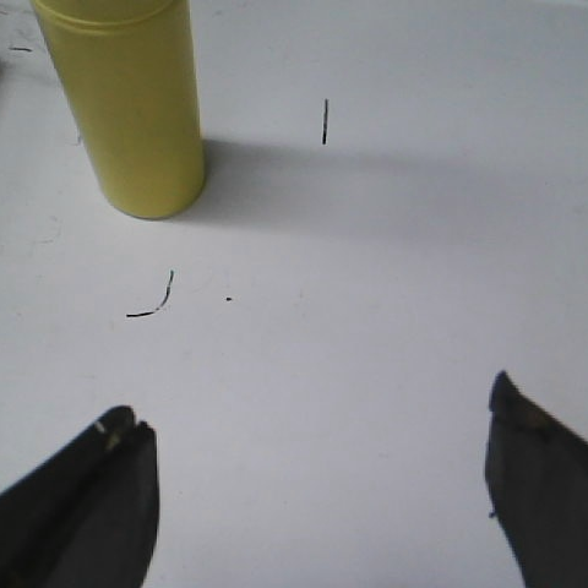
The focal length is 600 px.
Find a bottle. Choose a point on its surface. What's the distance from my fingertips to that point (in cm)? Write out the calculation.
Where the fingertips would meet: pixel (321, 445), depth ≈ 11.7 cm
Bottle: pixel (120, 52), depth ≈ 24.9 cm
Ahead = object depth - fingertip depth = 24.9 - 11.7 = 13.2 cm
Right of the fingertips ≈ -7.9 cm
Down from the fingertips ≈ -12.5 cm
Total distance = √(ahead² + right² + down²) = √(13.2² + (-7.9)² + (-12.5)²) = 19.8 cm
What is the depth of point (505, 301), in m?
0.361
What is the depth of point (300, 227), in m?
0.372
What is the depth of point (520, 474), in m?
0.099
